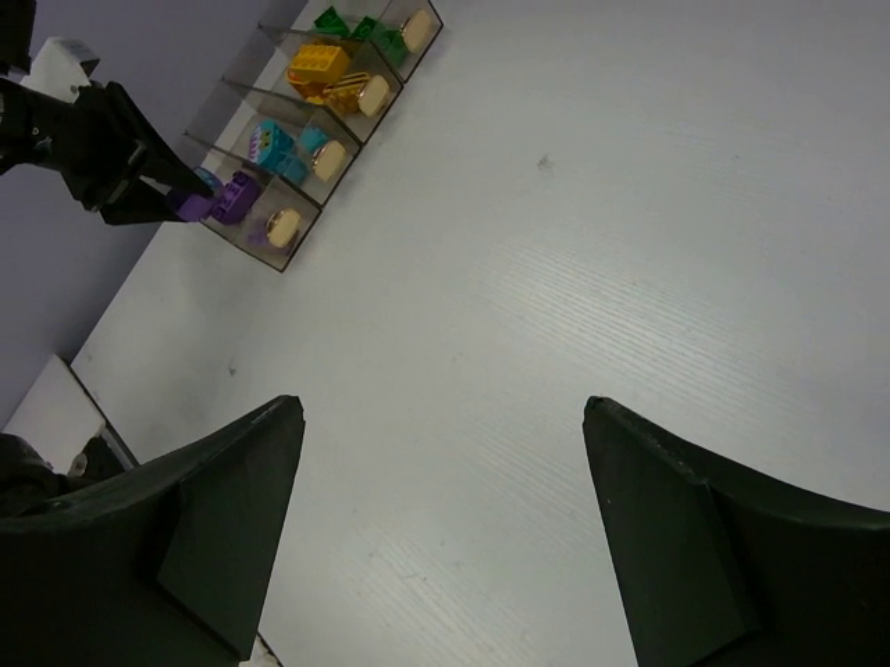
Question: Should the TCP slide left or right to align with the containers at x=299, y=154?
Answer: left

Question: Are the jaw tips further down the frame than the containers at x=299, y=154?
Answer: yes

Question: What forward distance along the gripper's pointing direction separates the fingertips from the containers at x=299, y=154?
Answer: about 38.5 centimeters

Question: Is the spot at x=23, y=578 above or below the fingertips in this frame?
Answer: below

